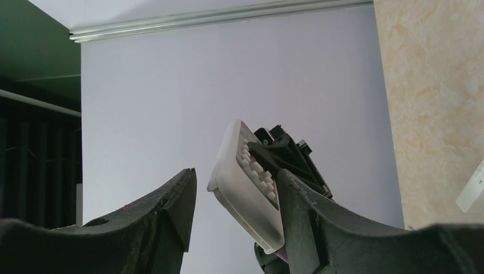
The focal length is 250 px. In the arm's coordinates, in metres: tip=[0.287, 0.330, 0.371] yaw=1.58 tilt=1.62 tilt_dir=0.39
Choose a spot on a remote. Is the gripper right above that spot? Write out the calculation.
Remote: pixel (251, 188)
Going straight down, the gripper lands at: (246, 172)
Error right in the picture: about -0.010 m (as if seen from straight overhead; perspective puts the point's pixel right of the landing spot)
Error up in the picture: about 0.011 m (as if seen from straight overhead; perspective puts the point's pixel below the landing spot)
Picture right, in the arm's axes = (cos(yaw), sin(yaw)) = (cos(1.58), sin(1.58)) = (-0.009, 1.000)
Picture up, in the arm's axes = (-sin(yaw), cos(yaw)) = (-1.000, -0.009)
Move = error right * picture right + error up * picture up = -0.010 * (-0.009, 1.000) + 0.011 * (-1.000, -0.009) = (-0.011, -0.010) m
Goal = tip + move = (0.287, 0.330) + (-0.011, -0.010) = (0.276, 0.320) m
Distance to move = sqrt((-0.011)^2 + (-0.010)^2) = 0.015 m
Lined up (within 0.02 m)? 0.015 < 0.02, so yes
